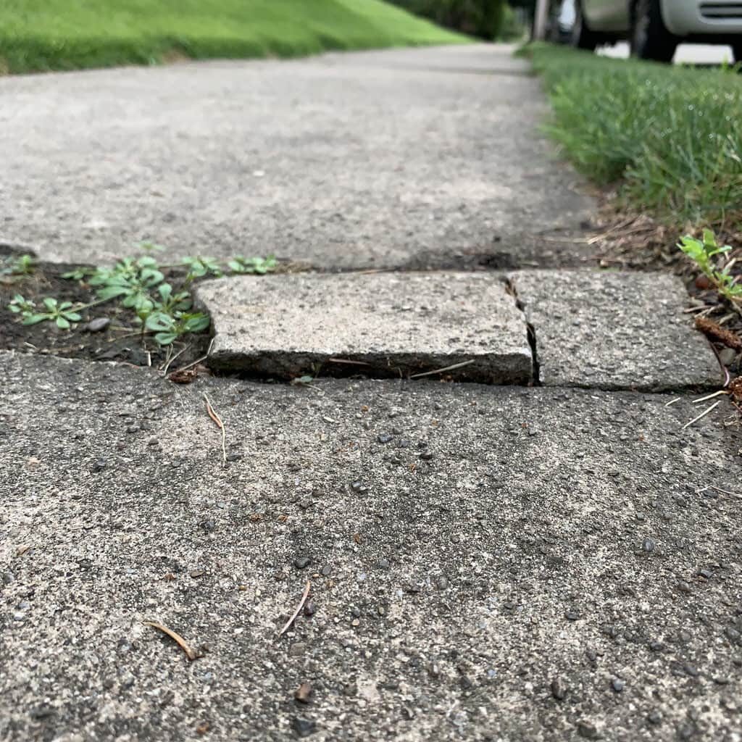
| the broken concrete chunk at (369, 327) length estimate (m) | 0.158 |
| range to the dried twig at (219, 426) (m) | 0.487 |
